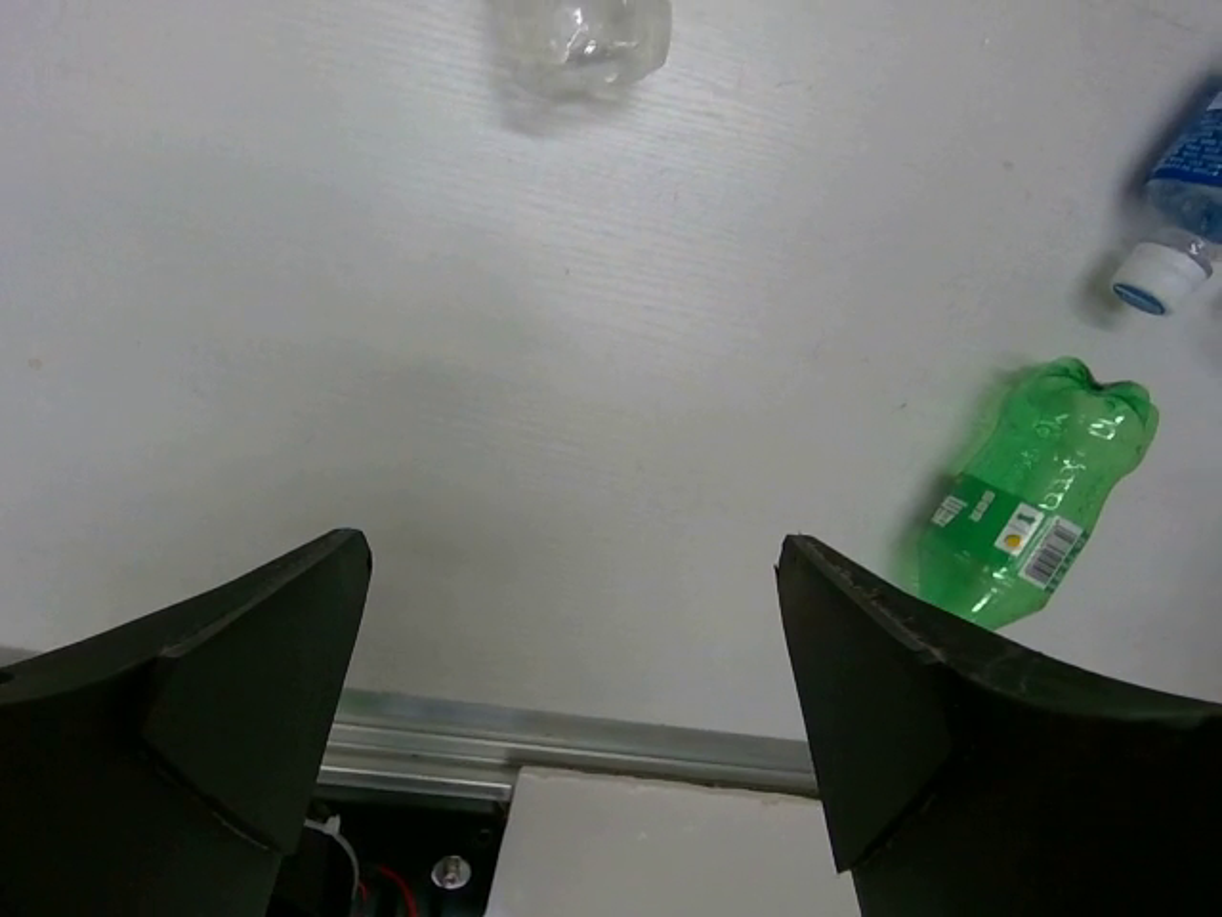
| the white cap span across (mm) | 29 |
